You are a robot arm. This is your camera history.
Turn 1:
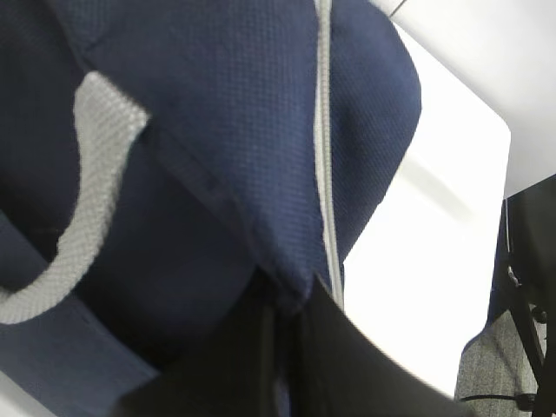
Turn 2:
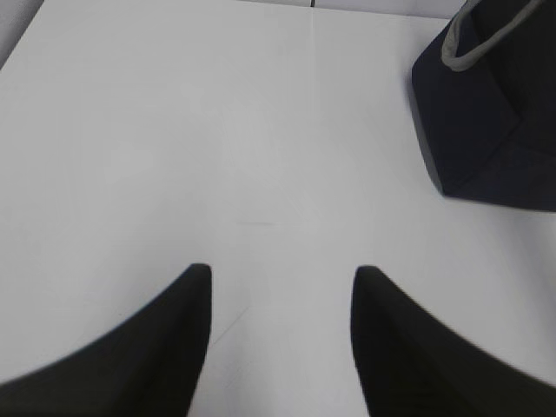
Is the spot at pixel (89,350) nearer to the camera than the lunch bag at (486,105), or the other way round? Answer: the spot at pixel (89,350)
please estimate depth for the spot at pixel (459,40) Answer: 473 mm
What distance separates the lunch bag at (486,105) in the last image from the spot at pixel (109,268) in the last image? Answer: 368 mm
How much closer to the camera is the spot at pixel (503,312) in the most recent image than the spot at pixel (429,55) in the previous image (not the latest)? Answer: 316 mm
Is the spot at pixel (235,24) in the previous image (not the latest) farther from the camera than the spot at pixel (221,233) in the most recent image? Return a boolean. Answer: false
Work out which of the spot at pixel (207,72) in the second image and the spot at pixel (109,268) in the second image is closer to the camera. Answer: the spot at pixel (109,268) in the second image
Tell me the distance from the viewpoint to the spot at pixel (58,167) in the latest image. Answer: 411 mm
